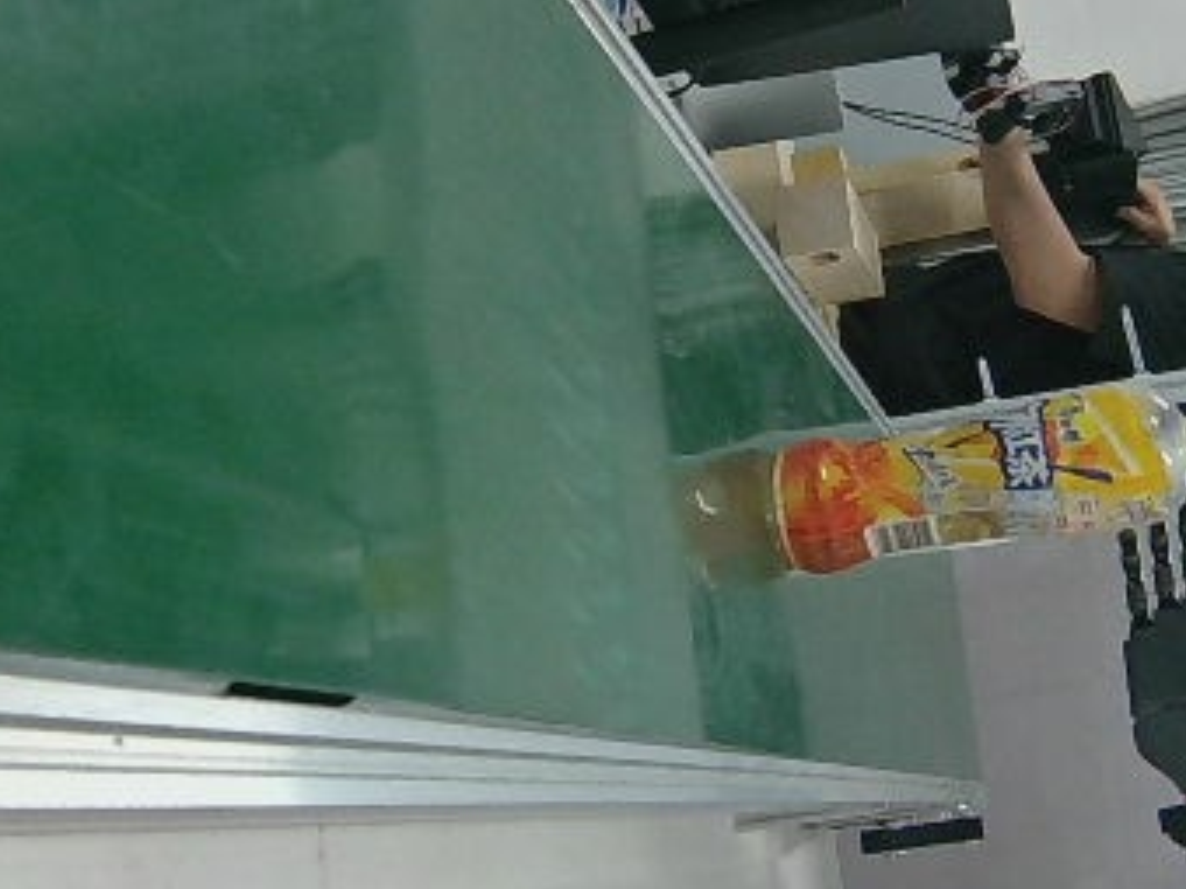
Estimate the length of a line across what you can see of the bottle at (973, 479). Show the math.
True size: about 6.2 cm
Edge pixels: (963, 416), (983, 540)
Size in pixels = sqrt((983 - 963)^2 + (540 - 416)^2) = 126 px
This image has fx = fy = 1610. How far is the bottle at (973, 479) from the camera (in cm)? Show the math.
Depth = focal length * true size / size in pixels = 1610 * 6.2 / 126 = 79.2 cm
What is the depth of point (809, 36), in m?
1.333
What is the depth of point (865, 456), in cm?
76.7
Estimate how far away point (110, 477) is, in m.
0.242
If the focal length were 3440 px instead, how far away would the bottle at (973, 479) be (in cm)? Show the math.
Depth = focal length * true size / size in pixels = 3440 * 6.2 / 126 = 169.3 cm
